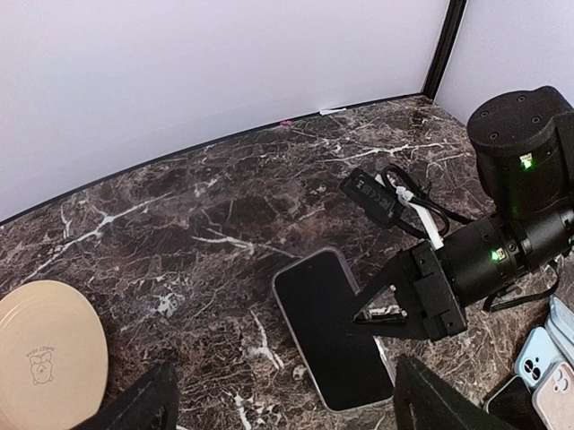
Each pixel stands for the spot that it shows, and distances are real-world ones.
Say how far the point at (279,21) is from the point at (456,33).
Answer: ~49.5 cm.
Say how far the point at (371,147) is from the point at (491,64).
Answer: ~41.7 cm.
Say how far the point at (429,53) is from the point at (164,159).
Answer: ~67.3 cm.
Which one is farther, camera-wise: the point at (429,53) or the point at (279,21)?
Answer: The point at (429,53).
When you look at this photo, can you tell me which of the two, the point at (294,224) or the point at (371,147), is positioned farther away from the camera that took it?
Answer: The point at (371,147).
Given the point at (491,64) and the point at (164,159), return the one closer to the camera.
Answer: The point at (164,159).
